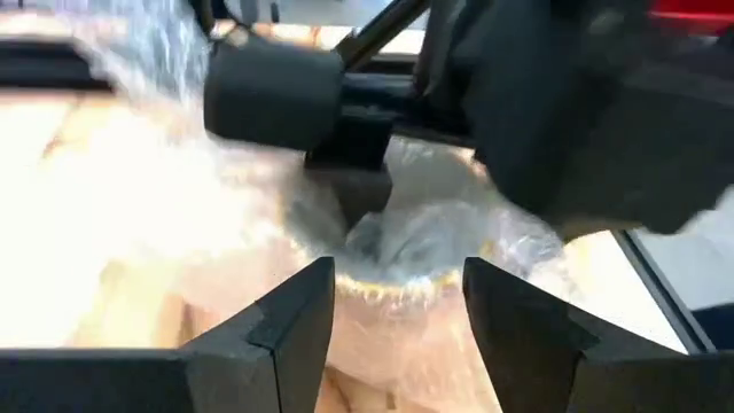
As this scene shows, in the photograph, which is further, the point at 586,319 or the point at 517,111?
the point at 517,111

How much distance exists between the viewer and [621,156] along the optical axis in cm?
7.6

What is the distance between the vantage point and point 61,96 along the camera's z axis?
0.382 m

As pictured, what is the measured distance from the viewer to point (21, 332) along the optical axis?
0.217 meters

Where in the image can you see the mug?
(413,258)

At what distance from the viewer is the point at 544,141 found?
0.273ft

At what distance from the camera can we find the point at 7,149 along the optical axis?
323 mm

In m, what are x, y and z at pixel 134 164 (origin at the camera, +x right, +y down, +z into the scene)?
(-0.205, -0.039, 0.320)

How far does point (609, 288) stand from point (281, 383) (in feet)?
0.924

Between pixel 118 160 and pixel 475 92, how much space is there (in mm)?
328

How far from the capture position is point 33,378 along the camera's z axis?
34 mm

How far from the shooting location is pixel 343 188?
159 mm

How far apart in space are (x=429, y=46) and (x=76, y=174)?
0.318 m

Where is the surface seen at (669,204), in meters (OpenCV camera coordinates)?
(0.065, -0.001, 0.080)

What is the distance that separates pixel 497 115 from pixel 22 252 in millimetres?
318

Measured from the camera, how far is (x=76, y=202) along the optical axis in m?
0.287

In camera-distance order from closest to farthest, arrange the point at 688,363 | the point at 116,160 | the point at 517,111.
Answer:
the point at 688,363 < the point at 517,111 < the point at 116,160

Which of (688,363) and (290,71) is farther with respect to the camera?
(290,71)
